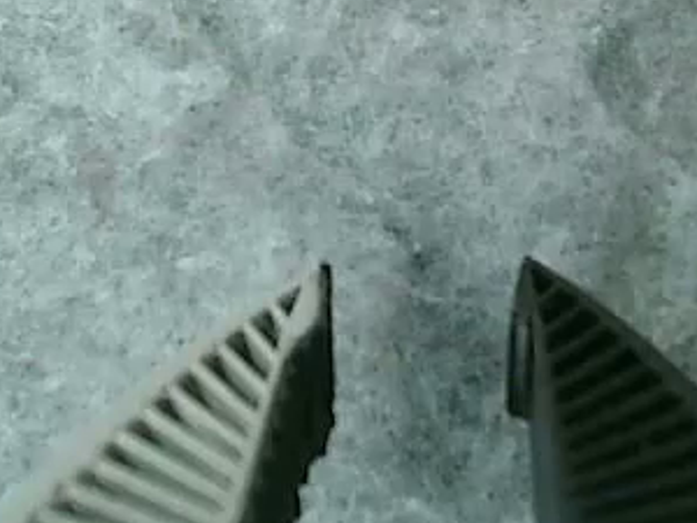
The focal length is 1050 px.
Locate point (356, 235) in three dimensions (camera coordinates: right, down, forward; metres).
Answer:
(0.001, -0.004, 0.151)

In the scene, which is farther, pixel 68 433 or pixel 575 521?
pixel 68 433

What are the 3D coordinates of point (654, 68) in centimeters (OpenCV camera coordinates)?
(4.5, -2.8, 14.9)

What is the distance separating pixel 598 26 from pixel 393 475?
71 millimetres

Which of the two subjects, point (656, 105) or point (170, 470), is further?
point (656, 105)

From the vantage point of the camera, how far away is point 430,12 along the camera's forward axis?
0.512 feet

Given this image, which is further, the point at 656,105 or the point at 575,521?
the point at 656,105

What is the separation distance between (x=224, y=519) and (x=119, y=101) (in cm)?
8.7

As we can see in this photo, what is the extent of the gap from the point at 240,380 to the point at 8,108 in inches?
2.98

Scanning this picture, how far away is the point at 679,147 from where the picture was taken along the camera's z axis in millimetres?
146

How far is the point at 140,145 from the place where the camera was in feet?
0.523

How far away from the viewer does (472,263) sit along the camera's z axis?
0.148 m

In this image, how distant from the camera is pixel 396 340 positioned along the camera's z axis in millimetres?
147

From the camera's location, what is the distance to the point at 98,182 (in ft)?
0.522

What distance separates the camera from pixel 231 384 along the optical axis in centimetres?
11.3

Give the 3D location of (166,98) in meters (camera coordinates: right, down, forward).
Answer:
(-0.027, -0.025, 0.160)

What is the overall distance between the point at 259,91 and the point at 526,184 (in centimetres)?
4.3

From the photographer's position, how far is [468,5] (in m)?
0.155

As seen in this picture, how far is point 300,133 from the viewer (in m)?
0.155

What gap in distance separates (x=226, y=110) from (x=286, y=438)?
6.6cm

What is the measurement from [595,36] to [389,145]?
35mm
